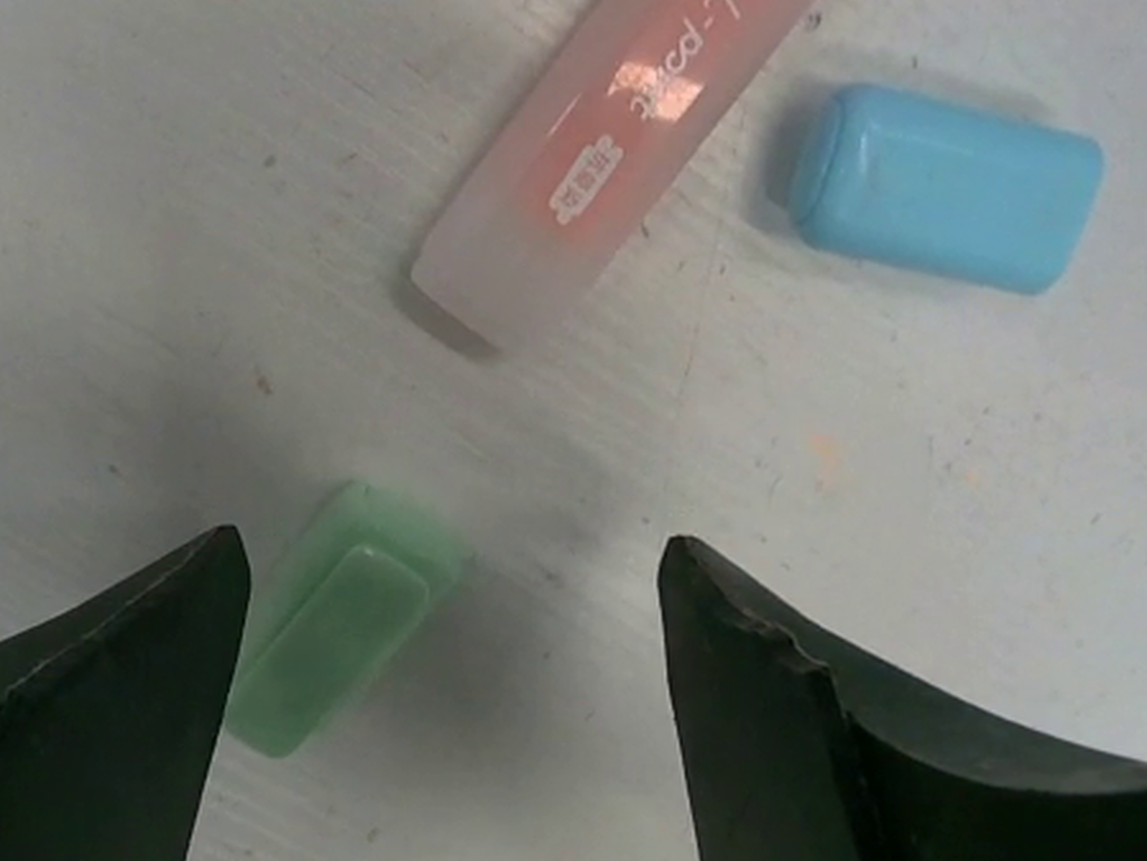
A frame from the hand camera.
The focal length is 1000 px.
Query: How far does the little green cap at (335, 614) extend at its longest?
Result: 4.7cm.
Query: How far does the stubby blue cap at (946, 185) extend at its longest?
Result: 4.2cm.
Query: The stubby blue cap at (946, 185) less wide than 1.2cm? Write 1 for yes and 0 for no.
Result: 0
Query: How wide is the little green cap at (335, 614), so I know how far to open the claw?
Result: 2.4cm.
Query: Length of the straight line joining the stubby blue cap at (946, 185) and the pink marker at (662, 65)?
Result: 4.3cm.
